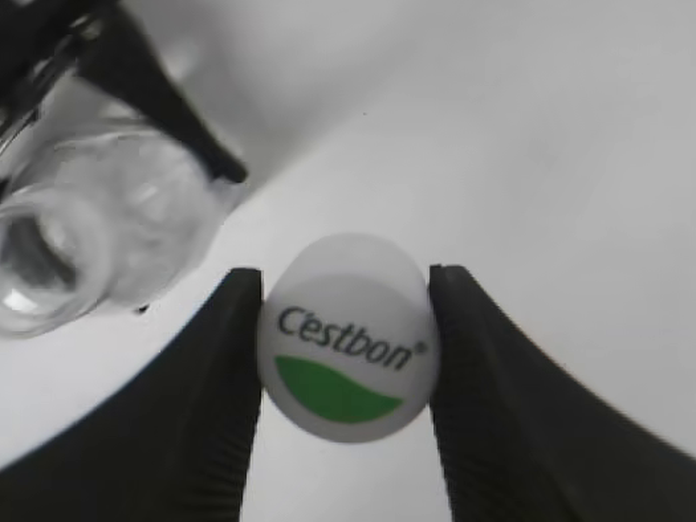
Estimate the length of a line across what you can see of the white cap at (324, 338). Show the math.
True size ≈ 2.9 cm
Edges: (257, 338), (438, 338)
Size in pixels = 438 - 257 = 181 px
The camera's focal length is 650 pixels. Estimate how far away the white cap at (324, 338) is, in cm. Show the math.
Depth = focal length · true size / size in pixels = 650 · 2.9 / 181 = 10.4 cm
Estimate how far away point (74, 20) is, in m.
0.223
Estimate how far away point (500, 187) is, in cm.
32.2
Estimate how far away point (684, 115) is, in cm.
32.3
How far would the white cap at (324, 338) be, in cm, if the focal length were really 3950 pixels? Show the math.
Depth = focal length · true size / size in pixels = 3950 · 2.9 / 181 = 63.3 cm
